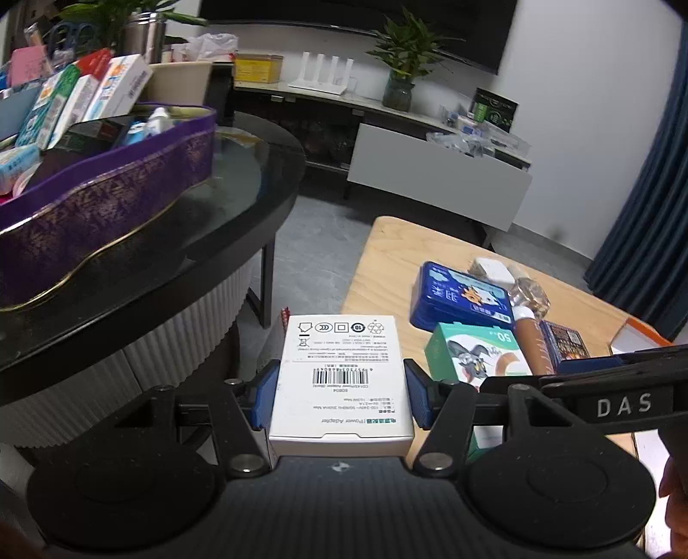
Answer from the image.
**Question:** Is it the purple basket at (108, 207) or point (228, 249) that's closer to the camera? Use a full sentence.
**Answer:** In the comparison between the purple basket at (108, 207) and point (228, 249), the closer to the camera is the purple basket at (108, 207).

**Question:** what's the real distance point (270, 39) to the white power adapter box at (342, 379)
Round it. Use a full sentence.
**Answer:** The distance separating point (270, 39) and the white power adapter box at (342, 379) is roughly 154 centimetres.

**Question:** Which is the closer of the two, the white power adapter box at (342, 379) or point (449, 256)? Use a full sentence.
**Answer:** Looking at the white power adapter box at (342, 379) and point (449, 256), the camera sits closer to the white power adapter box at (342, 379).

